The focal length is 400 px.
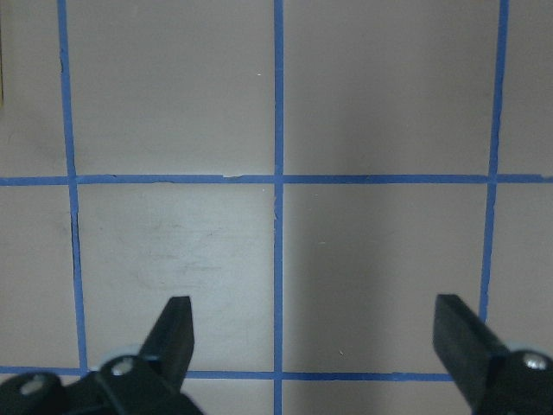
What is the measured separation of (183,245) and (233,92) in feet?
0.599

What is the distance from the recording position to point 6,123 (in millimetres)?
456

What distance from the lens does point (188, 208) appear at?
46.2 centimetres

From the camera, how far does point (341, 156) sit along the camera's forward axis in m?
0.450

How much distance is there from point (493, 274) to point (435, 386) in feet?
0.496

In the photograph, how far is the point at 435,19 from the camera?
42.9 centimetres

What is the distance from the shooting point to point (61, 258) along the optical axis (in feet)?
1.557

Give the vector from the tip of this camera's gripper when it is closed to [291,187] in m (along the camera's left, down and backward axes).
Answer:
(0.002, -0.060, -0.297)

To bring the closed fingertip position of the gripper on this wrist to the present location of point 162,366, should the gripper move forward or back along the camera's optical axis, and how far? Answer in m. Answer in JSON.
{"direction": "back", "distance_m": 0.048}

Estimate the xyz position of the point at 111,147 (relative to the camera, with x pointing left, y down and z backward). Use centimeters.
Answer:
(19.5, -6.6, -45.6)

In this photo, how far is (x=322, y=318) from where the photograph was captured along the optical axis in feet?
1.556

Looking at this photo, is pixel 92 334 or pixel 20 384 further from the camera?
pixel 92 334

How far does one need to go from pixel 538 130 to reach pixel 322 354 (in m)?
0.351

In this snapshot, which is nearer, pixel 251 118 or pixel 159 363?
pixel 159 363

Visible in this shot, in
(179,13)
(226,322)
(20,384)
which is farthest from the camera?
(226,322)

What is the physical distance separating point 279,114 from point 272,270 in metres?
0.177

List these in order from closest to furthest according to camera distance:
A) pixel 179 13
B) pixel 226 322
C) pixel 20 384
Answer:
pixel 20 384
pixel 179 13
pixel 226 322

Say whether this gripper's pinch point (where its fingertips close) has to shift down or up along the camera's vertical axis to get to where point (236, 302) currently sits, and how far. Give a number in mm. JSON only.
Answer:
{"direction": "down", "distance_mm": 74}

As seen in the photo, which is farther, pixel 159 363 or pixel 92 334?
pixel 92 334

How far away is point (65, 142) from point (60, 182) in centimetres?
4.7

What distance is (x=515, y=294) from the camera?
46.5 cm

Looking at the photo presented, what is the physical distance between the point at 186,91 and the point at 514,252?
0.412 m

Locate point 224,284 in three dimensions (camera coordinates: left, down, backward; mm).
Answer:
(69, 91, -473)

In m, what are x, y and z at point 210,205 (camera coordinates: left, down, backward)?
(0.083, -0.001, -0.461)

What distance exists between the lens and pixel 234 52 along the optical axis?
0.439m

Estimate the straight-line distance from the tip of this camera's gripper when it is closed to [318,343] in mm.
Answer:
344

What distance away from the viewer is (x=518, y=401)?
0.262ft
